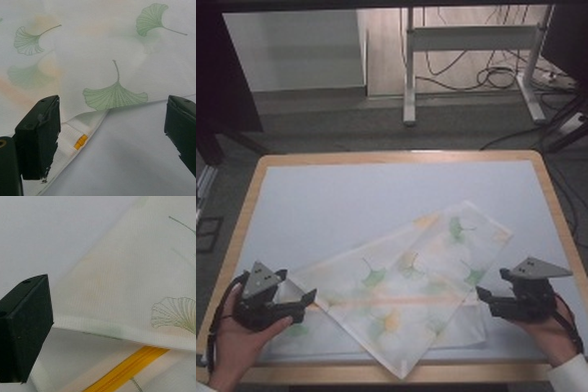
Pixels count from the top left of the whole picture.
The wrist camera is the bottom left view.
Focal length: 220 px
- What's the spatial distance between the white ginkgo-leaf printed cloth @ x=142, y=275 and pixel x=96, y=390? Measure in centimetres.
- 10.4 centimetres.
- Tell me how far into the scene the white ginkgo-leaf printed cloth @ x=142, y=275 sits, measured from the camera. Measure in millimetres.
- 197 millimetres.
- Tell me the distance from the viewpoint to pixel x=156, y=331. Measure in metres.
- 0.168 metres.
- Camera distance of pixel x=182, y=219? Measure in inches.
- 9.2 inches.
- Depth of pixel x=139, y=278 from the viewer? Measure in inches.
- 7.7 inches.
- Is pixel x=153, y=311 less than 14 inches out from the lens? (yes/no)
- Yes.
